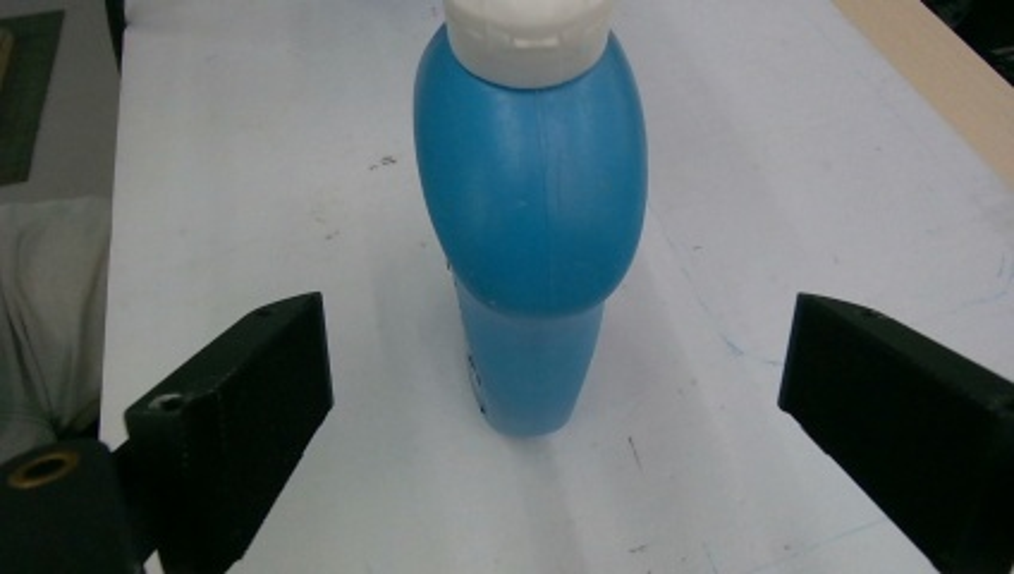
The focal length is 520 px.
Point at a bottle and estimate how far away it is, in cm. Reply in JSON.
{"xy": [534, 228], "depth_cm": 10.5}
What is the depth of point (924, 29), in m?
0.397
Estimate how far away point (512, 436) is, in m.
0.237
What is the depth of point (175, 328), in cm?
26.8
